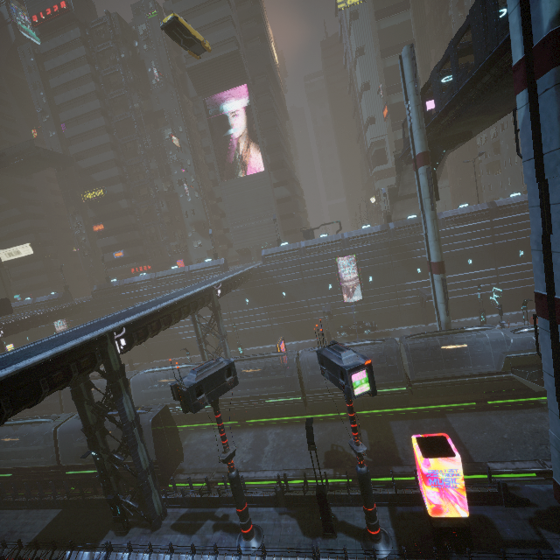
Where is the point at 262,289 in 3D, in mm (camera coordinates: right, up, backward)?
(-2489, -1340, -40844)

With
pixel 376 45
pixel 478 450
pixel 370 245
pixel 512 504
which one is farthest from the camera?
pixel 376 45

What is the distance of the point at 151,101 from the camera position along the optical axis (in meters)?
52.0

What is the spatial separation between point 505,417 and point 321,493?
1583 centimetres

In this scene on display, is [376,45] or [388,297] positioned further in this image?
[376,45]

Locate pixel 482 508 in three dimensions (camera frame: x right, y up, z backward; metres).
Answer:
(9.78, -11.04, -13.52)

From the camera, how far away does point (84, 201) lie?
54.2 m

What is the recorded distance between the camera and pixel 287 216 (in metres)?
52.9

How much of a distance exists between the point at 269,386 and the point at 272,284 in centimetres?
1728

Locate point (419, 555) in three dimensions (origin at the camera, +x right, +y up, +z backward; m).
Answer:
(5.67, -11.19, -11.38)

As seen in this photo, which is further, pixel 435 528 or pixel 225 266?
pixel 225 266

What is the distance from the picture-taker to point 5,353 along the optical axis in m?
13.2

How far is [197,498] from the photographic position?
16812mm

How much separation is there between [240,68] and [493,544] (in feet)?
193

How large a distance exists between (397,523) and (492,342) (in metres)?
15.8

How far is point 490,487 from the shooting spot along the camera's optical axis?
13.9 m

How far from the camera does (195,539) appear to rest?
1502 centimetres

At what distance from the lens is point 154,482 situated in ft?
53.7

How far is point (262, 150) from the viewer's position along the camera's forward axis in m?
48.2

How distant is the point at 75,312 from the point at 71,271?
28.6 metres

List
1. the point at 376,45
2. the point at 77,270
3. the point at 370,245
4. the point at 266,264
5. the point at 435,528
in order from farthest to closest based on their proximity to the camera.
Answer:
1. the point at 77,270
2. the point at 376,45
3. the point at 266,264
4. the point at 370,245
5. the point at 435,528

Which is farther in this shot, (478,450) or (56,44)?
(56,44)

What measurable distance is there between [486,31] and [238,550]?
27832 mm
